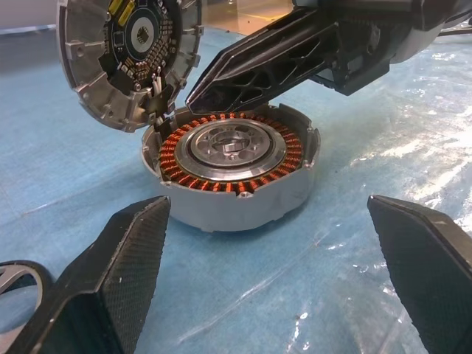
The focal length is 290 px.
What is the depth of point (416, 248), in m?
0.076
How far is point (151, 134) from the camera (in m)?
0.163
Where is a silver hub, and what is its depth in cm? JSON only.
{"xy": [231, 149], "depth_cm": 15.4}
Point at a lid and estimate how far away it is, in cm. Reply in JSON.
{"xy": [128, 51], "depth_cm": 13.7}
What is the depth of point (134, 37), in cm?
13.7
